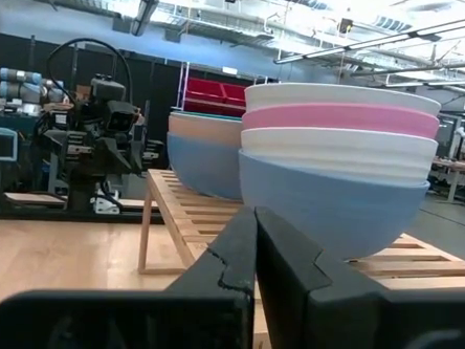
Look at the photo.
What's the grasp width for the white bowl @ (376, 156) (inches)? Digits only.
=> 1.0
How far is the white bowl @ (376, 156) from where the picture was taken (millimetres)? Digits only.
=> 205
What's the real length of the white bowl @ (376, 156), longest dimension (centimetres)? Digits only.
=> 13.0
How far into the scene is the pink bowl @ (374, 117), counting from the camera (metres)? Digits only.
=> 0.205
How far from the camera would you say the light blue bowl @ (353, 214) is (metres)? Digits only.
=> 0.214
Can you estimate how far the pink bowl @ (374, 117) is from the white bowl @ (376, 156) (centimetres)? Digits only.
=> 2.4
